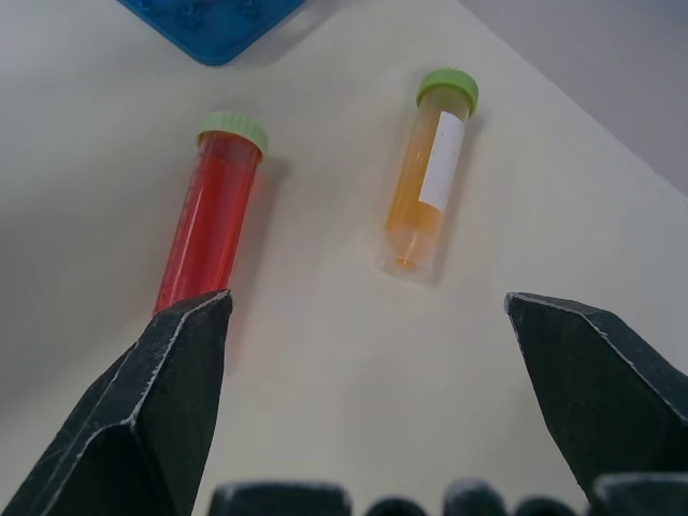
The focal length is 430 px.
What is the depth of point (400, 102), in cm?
27.1
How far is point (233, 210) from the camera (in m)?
0.202
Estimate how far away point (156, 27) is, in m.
0.243
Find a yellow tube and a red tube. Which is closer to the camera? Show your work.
Yellow tube: pixel (427, 177), depth: about 22.9 cm
Red tube: pixel (210, 220), depth: about 19.4 cm
Comparison: 19.4 < 22.9
Closer to the camera: red tube
